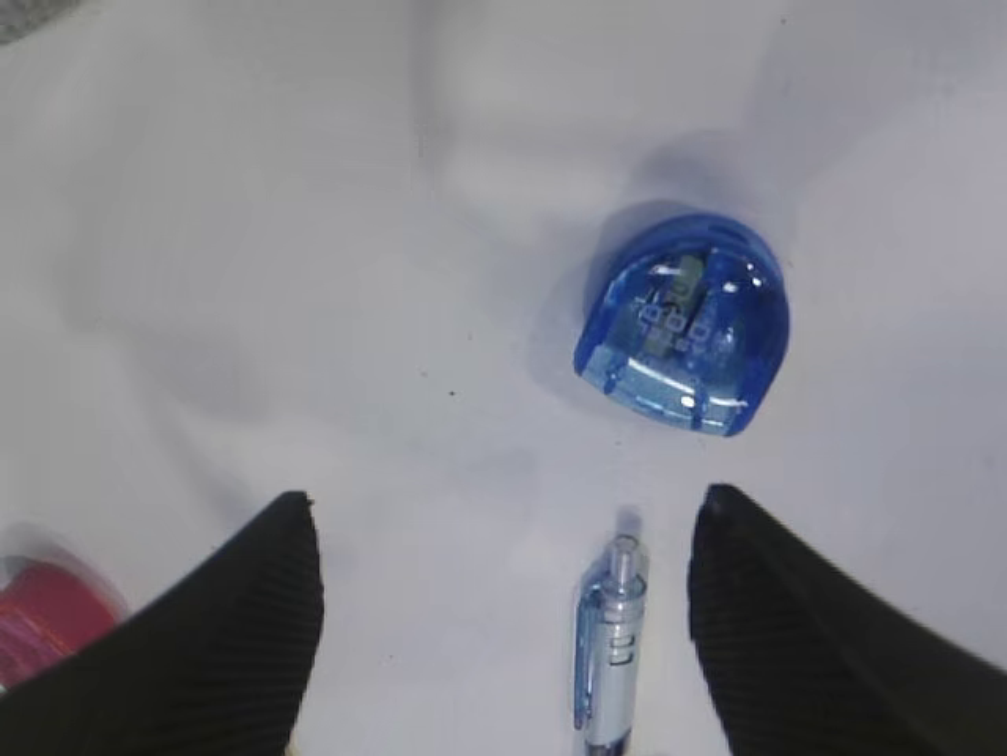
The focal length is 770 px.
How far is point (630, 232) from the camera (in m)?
0.16
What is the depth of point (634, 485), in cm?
17.8
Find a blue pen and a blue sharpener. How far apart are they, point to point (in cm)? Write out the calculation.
Blue pen: at (606, 659), depth ≈ 18.7 cm
Blue sharpener: at (685, 339), depth ≈ 14.3 cm
Gap in the image plane ≈ 7.7 cm
Depth gap = 18.7 - 14.3 = 4.4 cm
Distance = √(gap in the image plane² + depth gap²) = √(7.7² + 4.4²) = 8.9 cm
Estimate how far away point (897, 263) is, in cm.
14.6
